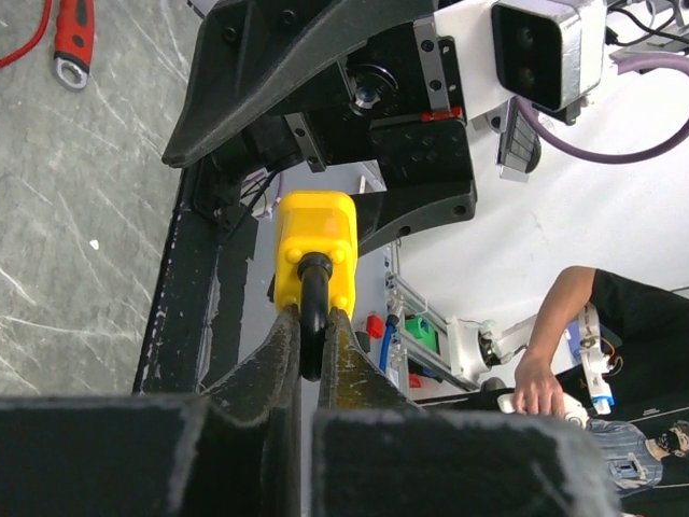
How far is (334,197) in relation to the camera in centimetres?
16.0

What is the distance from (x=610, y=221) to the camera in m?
1.718

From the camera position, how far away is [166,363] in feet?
1.529

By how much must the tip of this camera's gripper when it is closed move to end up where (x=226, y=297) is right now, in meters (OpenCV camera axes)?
(-0.135, 0.029, 0.413)

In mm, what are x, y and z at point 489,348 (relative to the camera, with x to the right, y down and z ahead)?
(347, 215, 1113)

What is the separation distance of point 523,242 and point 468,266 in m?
0.242

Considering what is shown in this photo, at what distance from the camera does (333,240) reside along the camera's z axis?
141mm

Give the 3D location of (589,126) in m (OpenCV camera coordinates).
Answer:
(0.700, -0.376, 1.327)

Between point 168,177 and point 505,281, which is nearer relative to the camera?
point 168,177

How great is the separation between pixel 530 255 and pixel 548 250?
0.233 ft

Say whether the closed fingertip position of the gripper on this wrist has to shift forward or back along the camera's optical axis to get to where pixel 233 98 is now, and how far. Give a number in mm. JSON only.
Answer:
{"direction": "forward", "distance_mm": 31}

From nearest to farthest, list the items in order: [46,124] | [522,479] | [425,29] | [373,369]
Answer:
1. [522,479]
2. [373,369]
3. [425,29]
4. [46,124]

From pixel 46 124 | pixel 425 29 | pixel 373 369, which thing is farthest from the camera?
pixel 46 124

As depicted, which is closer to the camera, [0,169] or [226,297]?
[0,169]

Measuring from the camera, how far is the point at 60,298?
396mm

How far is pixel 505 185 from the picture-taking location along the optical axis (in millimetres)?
1588

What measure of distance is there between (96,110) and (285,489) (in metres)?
0.526

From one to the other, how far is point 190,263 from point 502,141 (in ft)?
1.744

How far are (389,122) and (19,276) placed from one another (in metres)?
0.327

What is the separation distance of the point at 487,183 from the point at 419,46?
145.6 cm

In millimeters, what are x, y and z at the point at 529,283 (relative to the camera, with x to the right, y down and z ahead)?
(801, 110, 2019)

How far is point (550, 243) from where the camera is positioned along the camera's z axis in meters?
1.821

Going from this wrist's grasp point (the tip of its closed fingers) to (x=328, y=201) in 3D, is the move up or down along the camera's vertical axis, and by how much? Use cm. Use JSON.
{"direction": "up", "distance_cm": 3.8}

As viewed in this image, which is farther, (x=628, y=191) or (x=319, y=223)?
(x=628, y=191)

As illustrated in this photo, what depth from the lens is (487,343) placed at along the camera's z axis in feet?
3.680

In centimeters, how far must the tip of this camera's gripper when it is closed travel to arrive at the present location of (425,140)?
13.1

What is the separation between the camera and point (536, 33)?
0.191 meters
